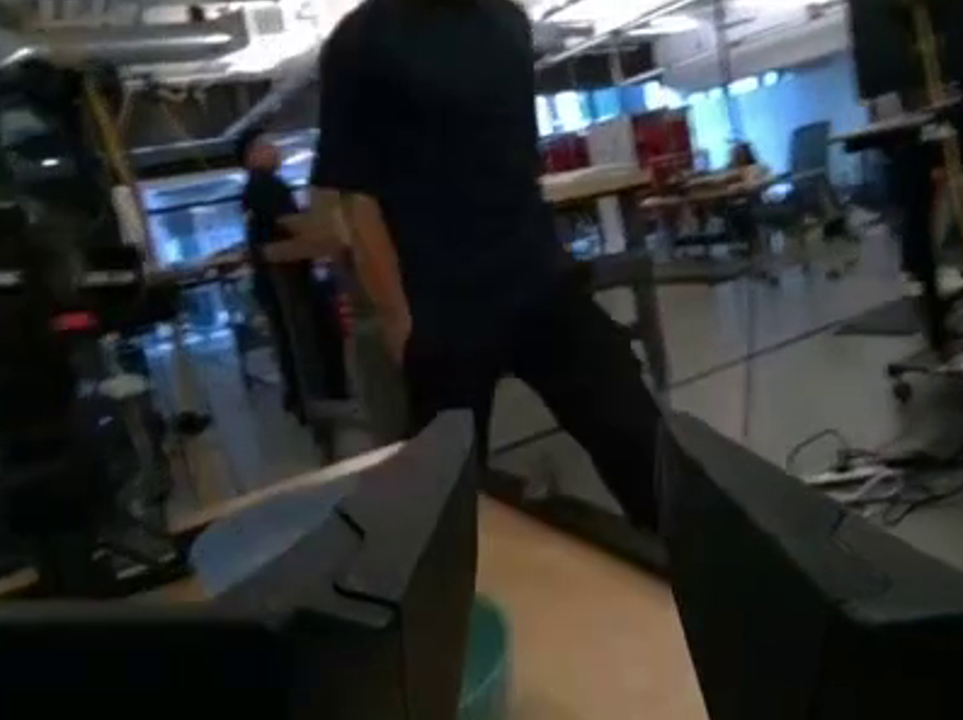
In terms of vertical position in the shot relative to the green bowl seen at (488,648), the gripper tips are further up.
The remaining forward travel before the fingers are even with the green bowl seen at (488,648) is 225 mm.
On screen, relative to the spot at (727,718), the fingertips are higher.
